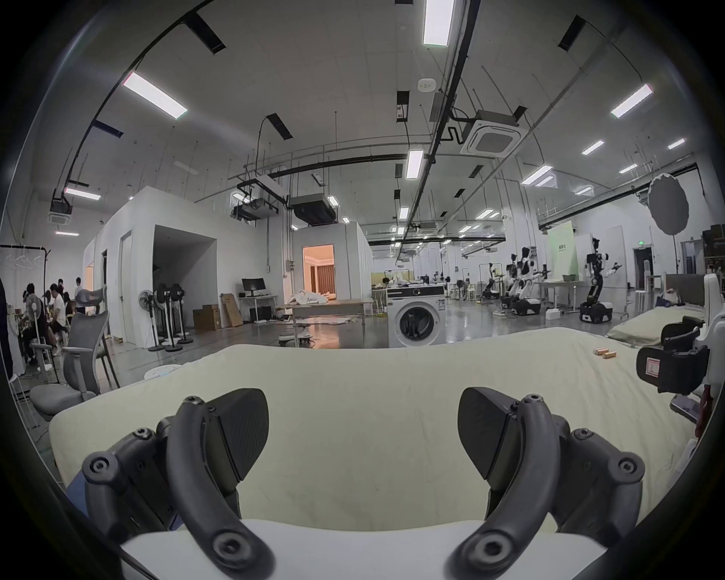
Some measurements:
Is the surface at (x=272, y=405) or is the surface at (x=331, y=113) the farther one from the camera? Reply in plain English.
Answer:
The surface at (x=331, y=113) lies farther out.
So how much further back is the surface at (x=371, y=131) than the surface at (x=186, y=346), then in m? Reply in plain English.
Answer:
Close to 2.05 m.
Could you check which is nearer to the camera, the surface at (x=225, y=330) or the surface at (x=426, y=242)? Reply in plain English.
Answer:
Should be the surface at (x=225, y=330).
Less than 3 m from the camera: is that where the surface at (x=232, y=252) is? (yes/no)
Answer:
no
